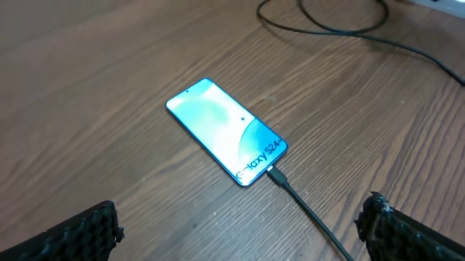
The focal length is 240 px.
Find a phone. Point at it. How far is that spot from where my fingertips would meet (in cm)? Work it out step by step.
Where the fingertips would meet: at (230, 214), depth ≈ 9.5 cm
Phone: at (245, 147), depth ≈ 27.1 cm
Forward = object depth − fingertip depth = 27.1 − 9.5 = 17.6 cm
Right of the fingertips ≈ 1.5 cm
Down from the fingertips ≈ -1.5 cm
Distance = √(forward² + right² + down²) = √(17.6² + 1.5² + (-1.5)²) = 17.7 cm
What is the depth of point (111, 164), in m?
0.273
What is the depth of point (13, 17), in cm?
46.2
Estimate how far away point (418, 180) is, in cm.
25.2
